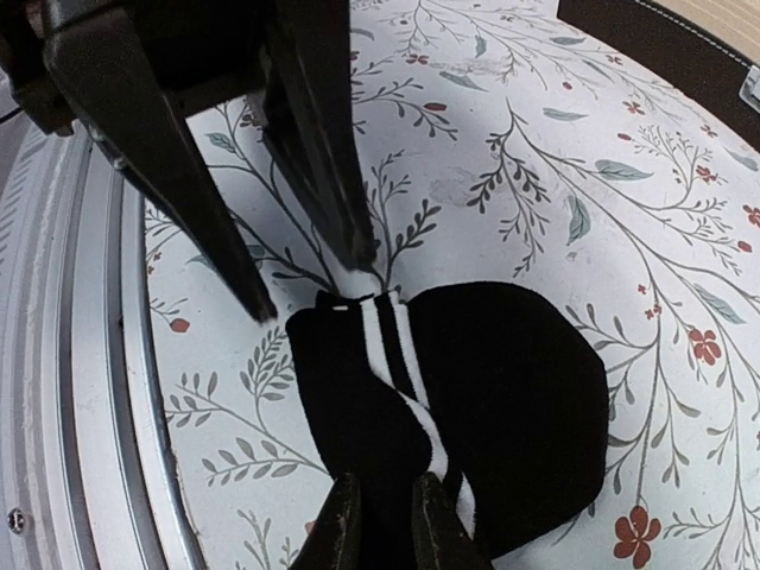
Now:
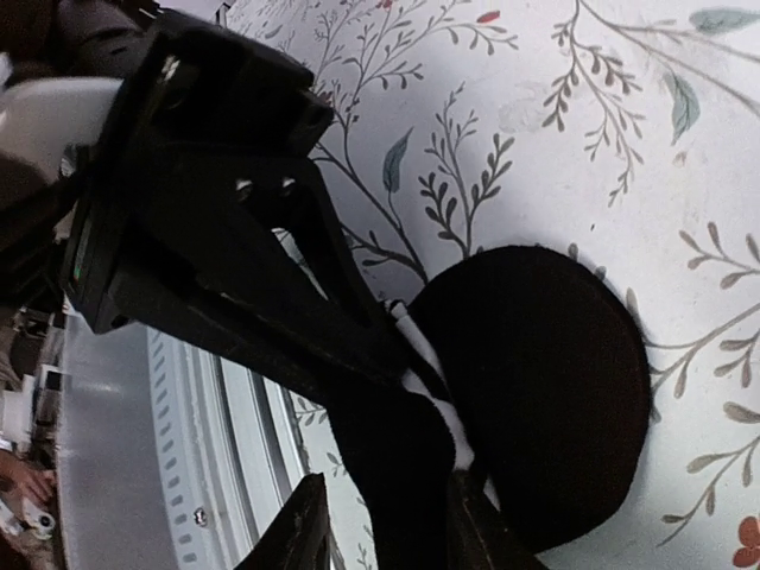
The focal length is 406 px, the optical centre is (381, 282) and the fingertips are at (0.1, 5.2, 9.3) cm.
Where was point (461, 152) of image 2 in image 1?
[390, 204]
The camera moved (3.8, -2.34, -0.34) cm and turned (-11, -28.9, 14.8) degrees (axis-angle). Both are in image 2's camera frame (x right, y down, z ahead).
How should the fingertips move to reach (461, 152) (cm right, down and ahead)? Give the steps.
Same point in image 1: (390, 204)
Lens distortion: small
Without the rotation = (390, 204) rotated by (11, 28.9, -14.8) degrees = (585, 70)
Parallax in x = 585 - 461 = 124 px
Pixels from centre = 585 - 381 = 204 px
Depth = (focal length * move right - pixels from centre * move ahead) / parallax = (406 * 3.8 - 204 * (-0.34)) / 124 = (1542.8 - (-69.36)) / 124 = 1612.16 / 124 = 13.0 cm
Right of the camera ≈ 2.7 cm
Down from the camera ≈ -4.4 cm
From the fingertips = (right, down, depth) - fingertips = (2.7, -4.4, 13.0) - (0.1, 5.2, 9.3) = (2.6, -9.6, 3.7) cm
Between the fingers? no
